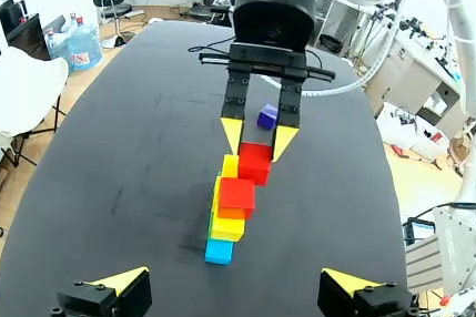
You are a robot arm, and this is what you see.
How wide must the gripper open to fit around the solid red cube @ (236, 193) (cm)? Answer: 3.2 centimetres.
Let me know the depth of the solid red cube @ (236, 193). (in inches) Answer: 8.4 inches.
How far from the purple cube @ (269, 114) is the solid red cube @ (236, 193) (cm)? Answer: 23.2 centimetres.
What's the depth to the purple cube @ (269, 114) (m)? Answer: 0.393 metres.
